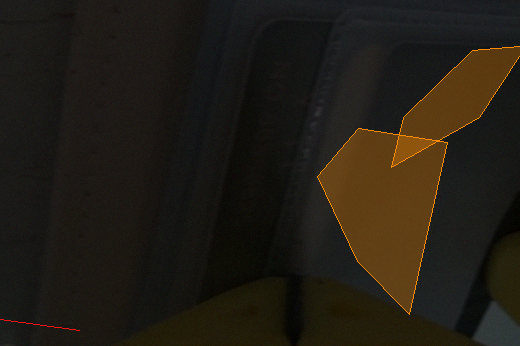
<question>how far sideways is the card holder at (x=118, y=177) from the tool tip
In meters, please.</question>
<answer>0.024 m to the left</answer>
